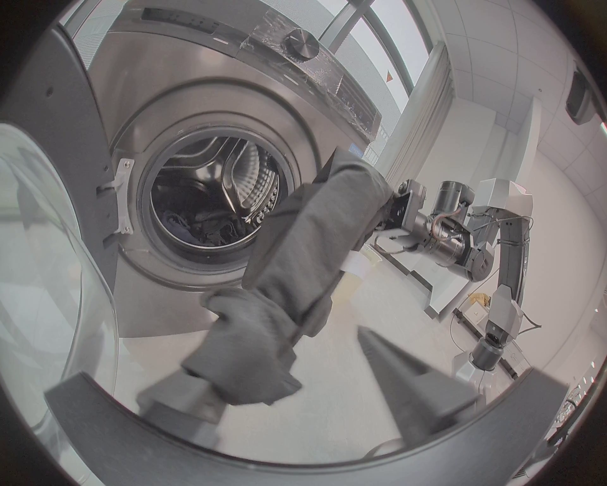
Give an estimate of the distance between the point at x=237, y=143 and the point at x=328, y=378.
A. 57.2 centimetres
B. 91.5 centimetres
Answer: B
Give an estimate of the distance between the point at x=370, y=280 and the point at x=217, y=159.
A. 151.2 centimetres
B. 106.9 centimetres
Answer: A
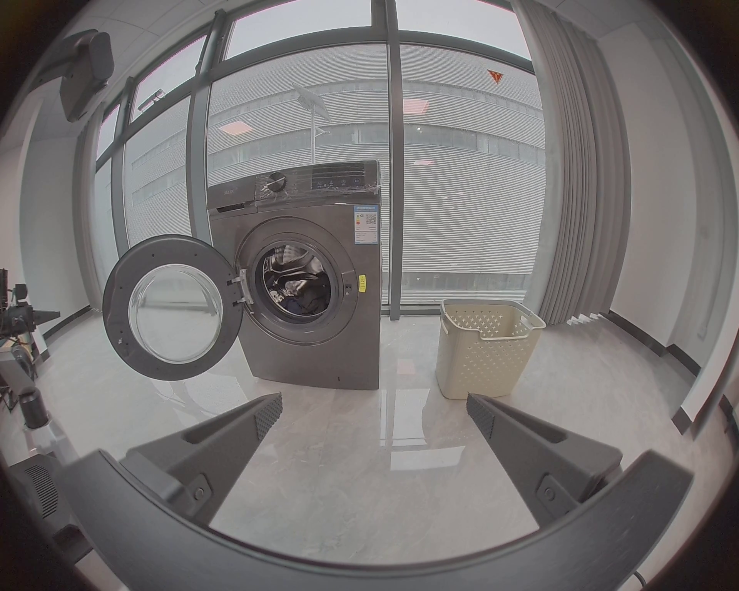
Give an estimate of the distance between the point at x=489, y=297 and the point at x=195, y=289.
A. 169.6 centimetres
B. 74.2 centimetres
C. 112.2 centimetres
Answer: A
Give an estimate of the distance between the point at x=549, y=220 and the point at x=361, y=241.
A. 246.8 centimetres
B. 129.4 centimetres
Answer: B
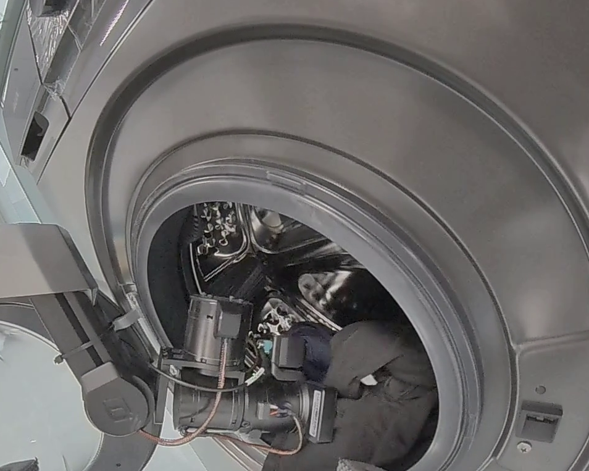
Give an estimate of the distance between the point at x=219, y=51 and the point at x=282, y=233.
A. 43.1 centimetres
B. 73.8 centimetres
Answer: A
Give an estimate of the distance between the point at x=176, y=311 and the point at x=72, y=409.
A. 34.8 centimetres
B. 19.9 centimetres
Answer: B
